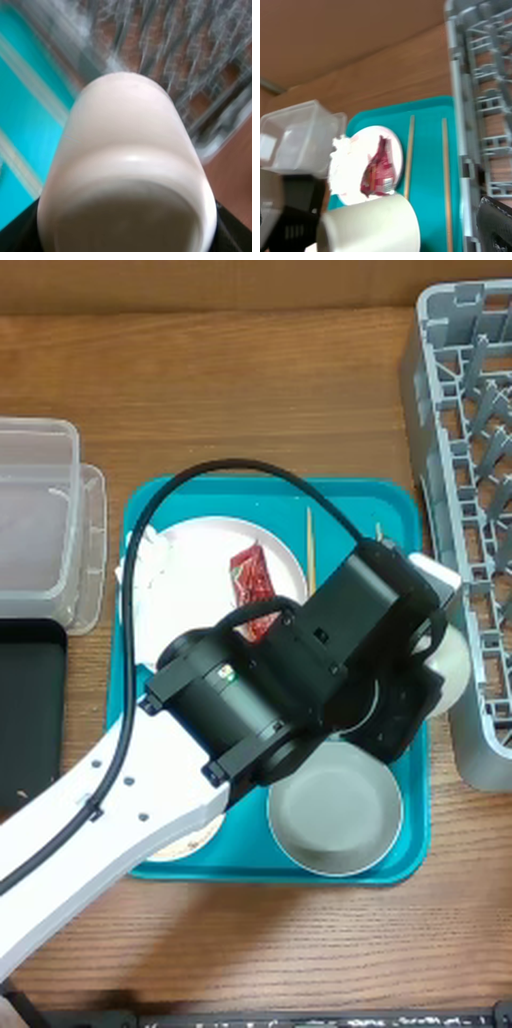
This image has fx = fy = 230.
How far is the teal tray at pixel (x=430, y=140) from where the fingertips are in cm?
36.6
